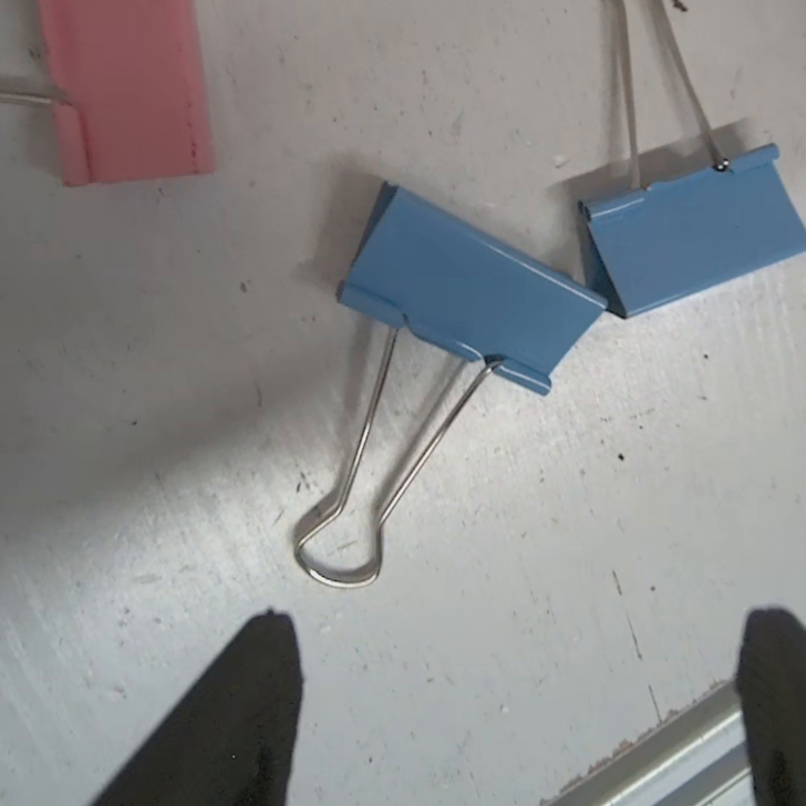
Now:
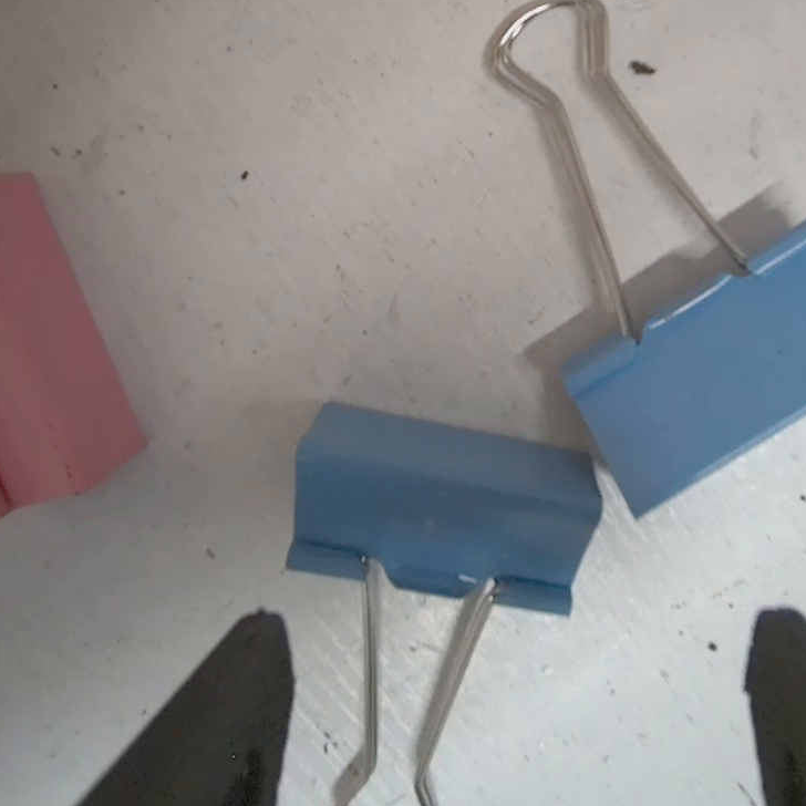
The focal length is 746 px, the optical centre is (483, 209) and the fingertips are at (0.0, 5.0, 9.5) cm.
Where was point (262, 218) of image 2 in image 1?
[372, 10]
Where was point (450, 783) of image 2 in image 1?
[397, 536]
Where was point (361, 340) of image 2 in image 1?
[425, 138]
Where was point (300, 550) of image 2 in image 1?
[348, 291]
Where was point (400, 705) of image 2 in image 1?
[373, 460]
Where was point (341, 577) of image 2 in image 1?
[379, 322]
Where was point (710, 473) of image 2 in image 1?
[655, 317]
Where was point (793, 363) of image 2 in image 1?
[738, 241]
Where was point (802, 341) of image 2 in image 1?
[745, 227]
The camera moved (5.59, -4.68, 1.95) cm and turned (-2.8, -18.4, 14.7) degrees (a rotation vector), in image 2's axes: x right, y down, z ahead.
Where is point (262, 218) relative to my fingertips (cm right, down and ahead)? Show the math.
In image 1: (372, 10)
Lens distortion: small
With the camera's turn undone = (372, 10) rotated by (2.8, 18.4, -14.7) degrees = (559, -24)
Parallax in x = 559 − 262 = 297 px
Pixels from centre = 559 − 483 = 76 px
Depth = (focal length × move right − pixels from centre × move ahead) / parallax = (746 × 5.59 − 76 × 1.95) / 297 = (4170.14 − 148.2) / 297 = 4021.94 / 297 = 13.5 cm
Right of the camera = (x − centre x) × depth / focal length = (262 − 483) × 13.5 / 746 = -4.0 cm
Down from the camera = (y − centre y) × depth / focal length = (218 − 209) × 13.5 / 746 = 0.2 cm
Offset = (right, down, depth) − fingertips = (-4.0, 0.2, 13.5) − (0.0, 5.0, 9.5) = (-4.0, -4.8, 4.0) cm
If I closed now, would that point be between the fingertips? no
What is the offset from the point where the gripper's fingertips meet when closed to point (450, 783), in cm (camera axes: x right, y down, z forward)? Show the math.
In image 1: (397, 536)
Lens distortion: small
With the camera's turn undone = (397, 536) rotated by (2.8, 18.4, -14.7) degrees = (719, 483)
Parallax in y = 483 − 783 = -300 px
Pixels from centre = 483 − 209 = 274 px
Depth = (focal length × move down − pixels from centre × move ahead) / parallax = (746 × (-4.68) − 274 × 1.95) / (-300) = (-3491.28 − 534.3) / (-300) = -4025.58 / (-300) = 13.4 cm
Right of the camera ≈ -0.7 cm
Down from the camera ≈ 9.6 cm
Offset = (right, down, depth) − fingertips = (-0.7, 9.6, 13.4) − (0.0, 5.0, 9.5) = (-0.7, 4.6, 3.9) cm
If I closed now, would that point be between the fingertips? no
